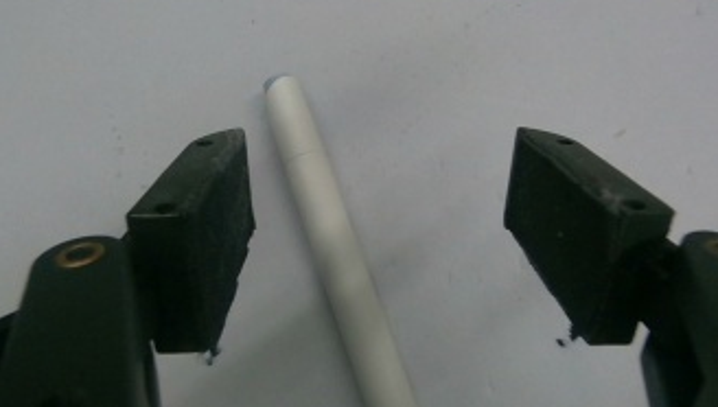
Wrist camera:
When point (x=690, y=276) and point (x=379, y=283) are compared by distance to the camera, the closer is point (x=690, y=276).
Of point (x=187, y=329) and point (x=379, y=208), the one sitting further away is point (x=379, y=208).
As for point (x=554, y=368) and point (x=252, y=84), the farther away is point (x=252, y=84).
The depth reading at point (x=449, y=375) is 13.1 cm.
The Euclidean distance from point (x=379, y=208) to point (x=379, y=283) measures 2.2 cm.
